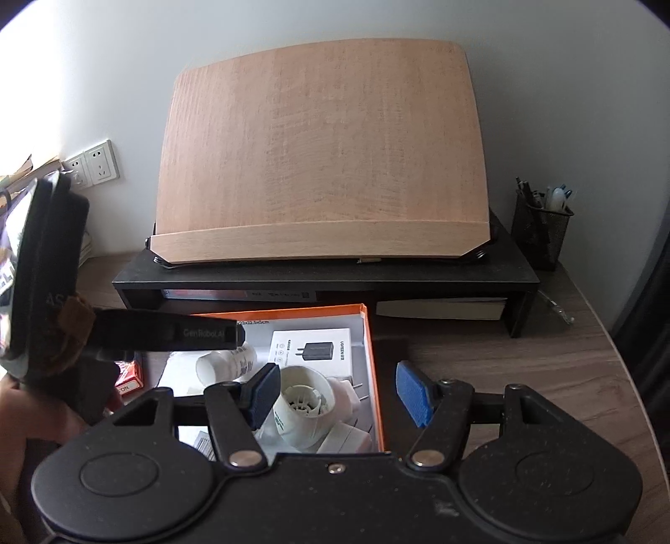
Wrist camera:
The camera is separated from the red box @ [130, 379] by 10.8 inches.
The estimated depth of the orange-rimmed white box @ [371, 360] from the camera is 9.4 inches.
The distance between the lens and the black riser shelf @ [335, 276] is 11.4 inches.
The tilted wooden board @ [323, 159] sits 12.1 inches from the camera.
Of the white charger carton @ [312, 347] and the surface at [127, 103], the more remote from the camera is the surface at [127, 103].
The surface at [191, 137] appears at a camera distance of 12.8 inches.
